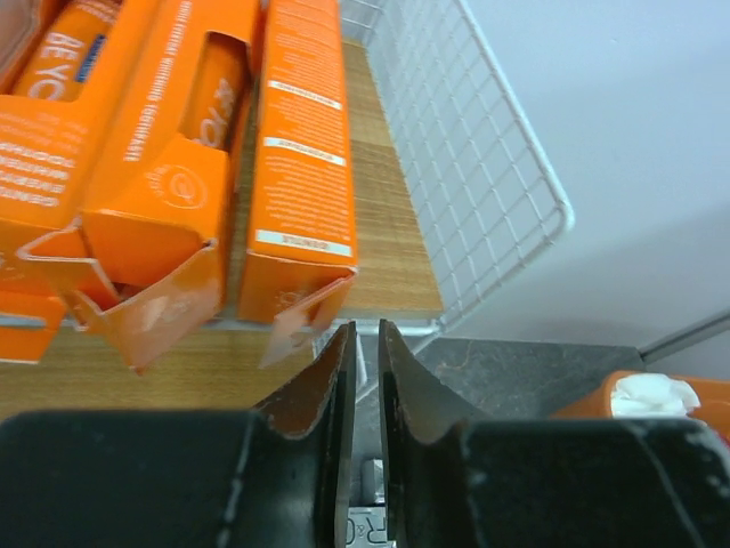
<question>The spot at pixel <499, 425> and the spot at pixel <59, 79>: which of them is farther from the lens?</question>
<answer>the spot at pixel <59, 79></answer>
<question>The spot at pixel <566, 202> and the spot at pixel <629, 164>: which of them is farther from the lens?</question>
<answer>the spot at pixel <629, 164></answer>
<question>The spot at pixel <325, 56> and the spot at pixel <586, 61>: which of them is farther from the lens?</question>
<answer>the spot at pixel <586, 61></answer>
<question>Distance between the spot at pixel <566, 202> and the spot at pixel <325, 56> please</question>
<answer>about 10.9 centimetres</answer>
